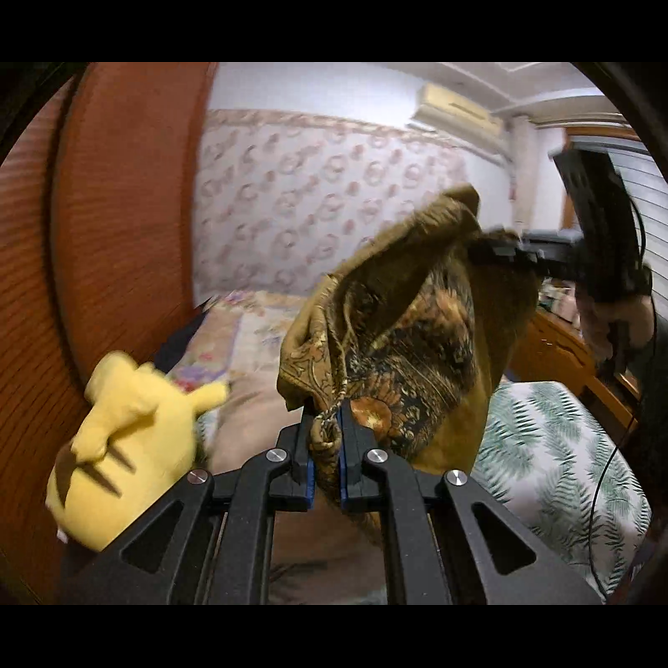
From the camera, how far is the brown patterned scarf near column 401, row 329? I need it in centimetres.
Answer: 15.9 centimeters
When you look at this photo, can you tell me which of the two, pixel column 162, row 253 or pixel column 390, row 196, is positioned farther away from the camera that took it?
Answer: pixel column 390, row 196
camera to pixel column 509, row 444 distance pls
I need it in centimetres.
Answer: 27.1 centimeters
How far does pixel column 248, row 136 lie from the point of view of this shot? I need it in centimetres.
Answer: 139.0 centimeters
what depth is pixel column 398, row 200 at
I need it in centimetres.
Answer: 173.5 centimeters
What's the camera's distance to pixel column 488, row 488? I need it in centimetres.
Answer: 21.3 centimeters
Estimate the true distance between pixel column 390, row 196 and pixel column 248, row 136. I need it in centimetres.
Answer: 118.5 centimeters
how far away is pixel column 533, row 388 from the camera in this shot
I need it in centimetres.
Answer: 39.3 centimeters
